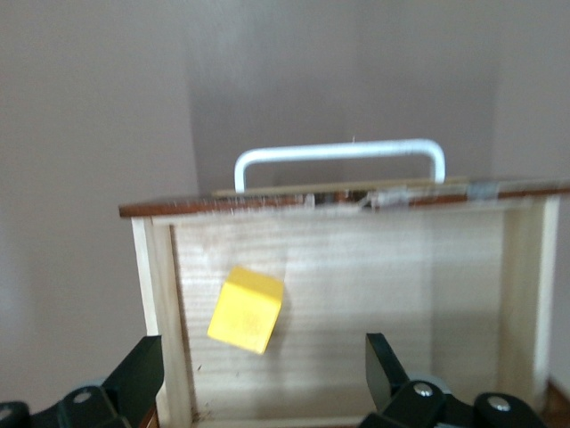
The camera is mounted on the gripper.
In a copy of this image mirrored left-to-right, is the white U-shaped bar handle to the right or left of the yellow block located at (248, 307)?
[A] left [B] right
[A] left
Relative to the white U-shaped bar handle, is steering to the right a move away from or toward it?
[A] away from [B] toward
[B] toward
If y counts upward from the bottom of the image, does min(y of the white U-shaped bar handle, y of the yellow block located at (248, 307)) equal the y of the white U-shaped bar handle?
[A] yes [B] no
[B] no
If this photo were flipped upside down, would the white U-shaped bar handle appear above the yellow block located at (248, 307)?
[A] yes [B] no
[B] no
